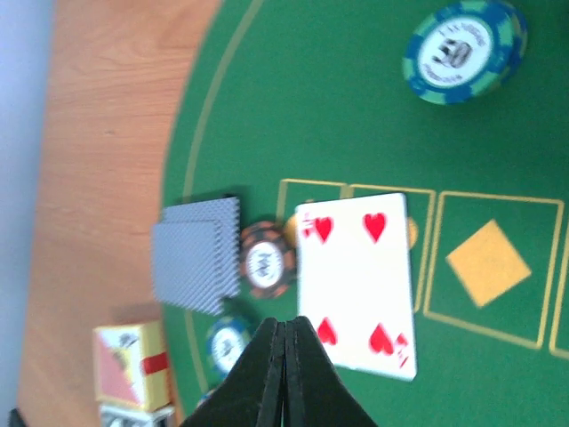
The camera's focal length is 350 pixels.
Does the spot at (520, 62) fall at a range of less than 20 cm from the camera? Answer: Yep
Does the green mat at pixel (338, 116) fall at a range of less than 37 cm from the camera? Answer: Yep
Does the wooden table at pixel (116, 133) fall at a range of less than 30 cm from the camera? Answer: Nope
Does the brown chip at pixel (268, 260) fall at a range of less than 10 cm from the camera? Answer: Nope
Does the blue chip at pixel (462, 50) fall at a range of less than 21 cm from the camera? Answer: Yep
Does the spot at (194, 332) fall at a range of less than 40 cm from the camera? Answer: Yep
